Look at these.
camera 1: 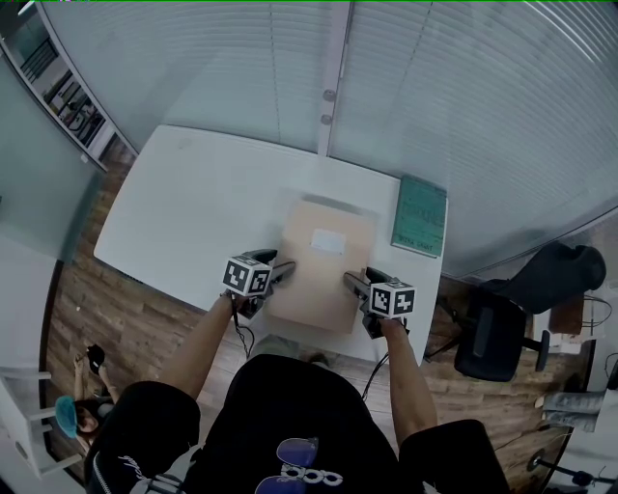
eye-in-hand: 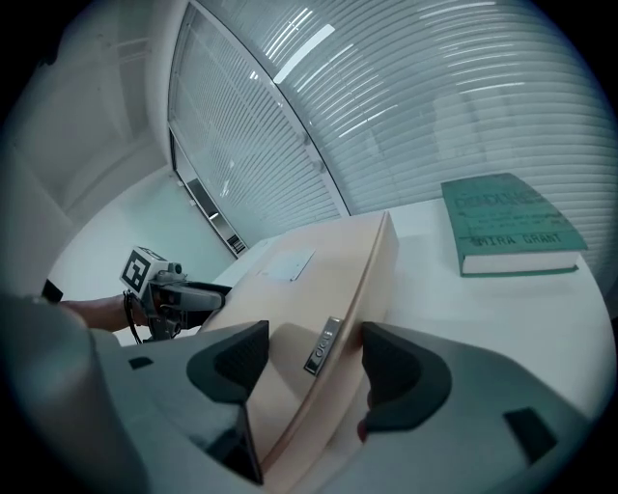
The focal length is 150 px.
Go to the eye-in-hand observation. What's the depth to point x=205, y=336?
6.8 cm.

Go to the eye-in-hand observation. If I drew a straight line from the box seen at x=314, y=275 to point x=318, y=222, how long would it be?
48.6 cm.

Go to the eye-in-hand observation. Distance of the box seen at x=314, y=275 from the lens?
13.9 cm.

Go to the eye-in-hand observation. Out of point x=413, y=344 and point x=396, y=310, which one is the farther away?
Point x=396, y=310.

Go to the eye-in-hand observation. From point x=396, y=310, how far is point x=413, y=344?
11.0 cm.

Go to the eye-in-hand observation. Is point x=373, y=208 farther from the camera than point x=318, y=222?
No.

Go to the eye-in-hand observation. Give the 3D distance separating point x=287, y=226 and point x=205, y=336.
70.6 cm.

